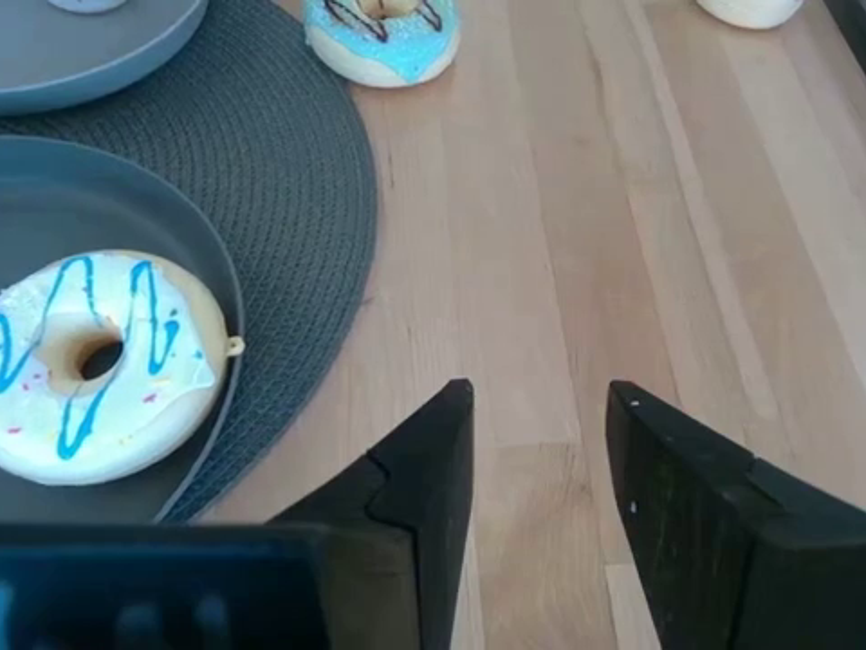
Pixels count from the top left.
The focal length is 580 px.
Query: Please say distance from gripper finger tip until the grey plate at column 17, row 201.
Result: ~25.6 cm.
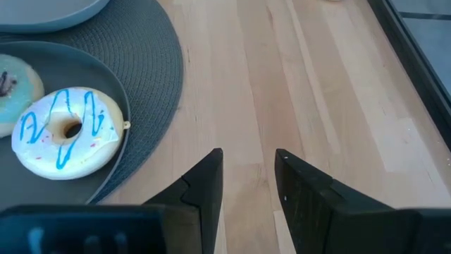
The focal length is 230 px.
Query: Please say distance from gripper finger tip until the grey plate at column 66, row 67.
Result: ~23.8 cm.
